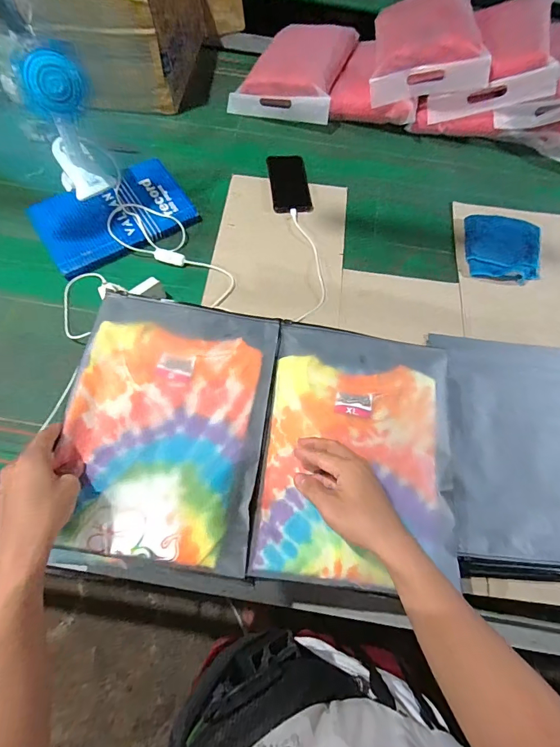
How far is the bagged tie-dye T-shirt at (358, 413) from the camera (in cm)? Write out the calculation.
Endpoints: (355, 333), (355, 587)
Physical span ≈ 33.3 cm
Apparent span = 587 - 333 = 254 px
Focal length ≈ 390 px
Distance from the camera = focal length * physical span / apparent span = 390 * 33.3 / 254 = 51.1 cm
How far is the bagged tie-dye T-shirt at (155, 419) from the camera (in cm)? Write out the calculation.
Endpoints: (164, 300), (125, 564)
Physical span ≈ 34.4 cm
Apparent span = sqrt((164 - 125)^2 + (564 - 300)^2) = 267 px
Distance from the camera = focal length * physical span / apparent span = 390 * 34.4 / 267 = 50.2 cm
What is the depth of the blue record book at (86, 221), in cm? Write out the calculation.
Endpoints: (43, 245), (179, 185)
Physical span ≈ 29.6 cm
Apparent span = sqrt((179 - 43)^2 + (245 - 185)^2) = 149 px
Distance from the camera = focal length * physical span / apparent span = 390 * 29.6 / 149 = 77.5 cm
